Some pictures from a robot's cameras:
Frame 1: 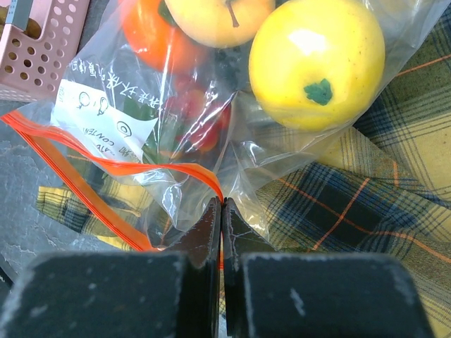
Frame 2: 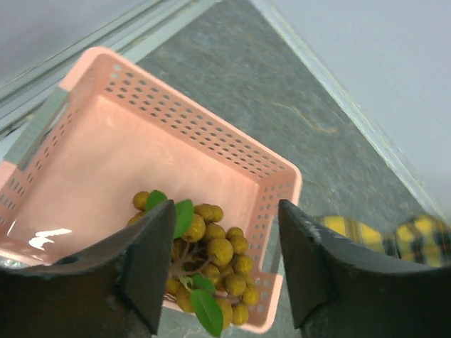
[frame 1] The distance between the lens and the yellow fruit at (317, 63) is 146 mm.
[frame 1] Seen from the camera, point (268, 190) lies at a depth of 218 mm.
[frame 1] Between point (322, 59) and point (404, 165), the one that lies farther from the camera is point (404, 165).
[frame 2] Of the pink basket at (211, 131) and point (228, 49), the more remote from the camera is point (228, 49).
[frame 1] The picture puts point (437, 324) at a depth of 143 mm.
